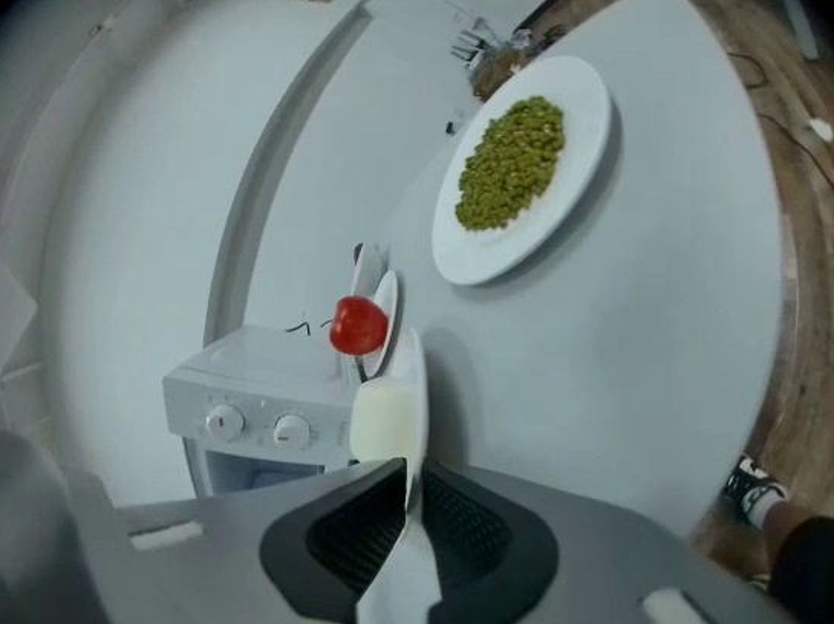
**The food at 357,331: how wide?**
7.0 cm.

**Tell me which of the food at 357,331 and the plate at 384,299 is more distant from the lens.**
The plate.

